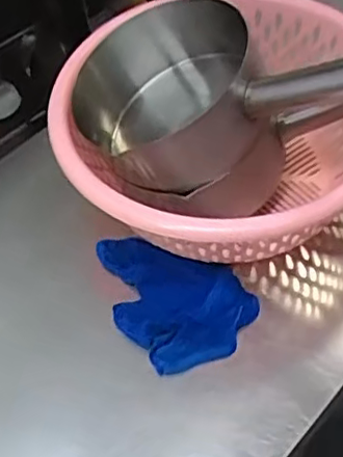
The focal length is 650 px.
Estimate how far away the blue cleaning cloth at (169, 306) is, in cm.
68.1
